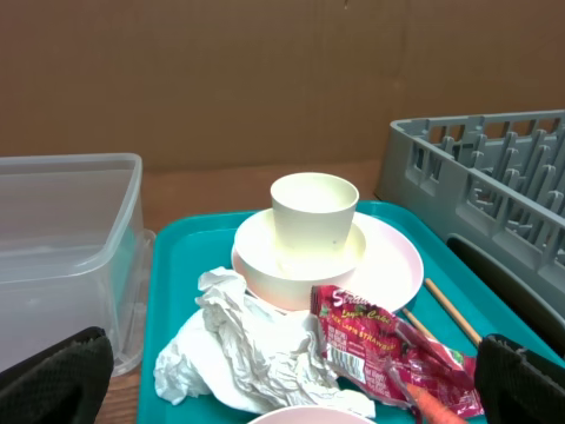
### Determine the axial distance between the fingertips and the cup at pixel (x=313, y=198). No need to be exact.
24 centimeters

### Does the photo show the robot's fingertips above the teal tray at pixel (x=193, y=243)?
No

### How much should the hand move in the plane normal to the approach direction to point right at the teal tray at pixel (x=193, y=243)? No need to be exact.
Left: 11 centimeters, then down: 14 centimeters

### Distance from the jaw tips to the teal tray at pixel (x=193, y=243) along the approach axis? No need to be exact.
29 centimeters

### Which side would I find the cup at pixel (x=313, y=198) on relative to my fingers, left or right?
Right

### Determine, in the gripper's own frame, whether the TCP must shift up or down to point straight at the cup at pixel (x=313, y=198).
Down

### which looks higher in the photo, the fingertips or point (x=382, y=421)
The fingertips

